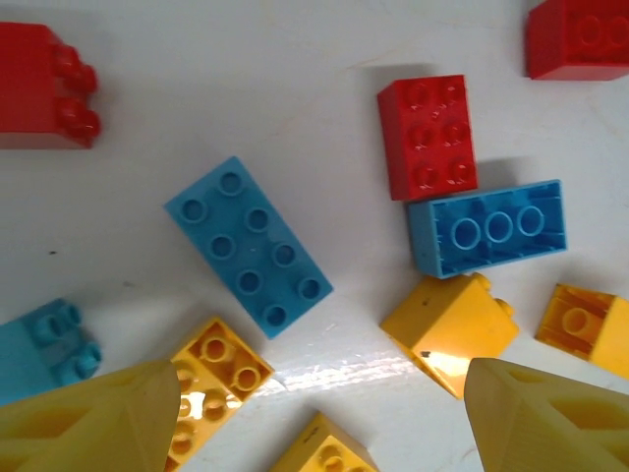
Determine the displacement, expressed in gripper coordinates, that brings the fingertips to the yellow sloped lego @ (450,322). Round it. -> right: 5 cm, then down: 2 cm, then forward: 5 cm
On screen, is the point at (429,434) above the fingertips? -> no
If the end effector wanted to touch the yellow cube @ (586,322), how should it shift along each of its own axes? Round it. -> right: 12 cm, then down: 4 cm, then forward: 7 cm
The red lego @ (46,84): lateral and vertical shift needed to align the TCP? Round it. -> left: 8 cm, then up: 6 cm
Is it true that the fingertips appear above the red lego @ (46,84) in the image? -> no
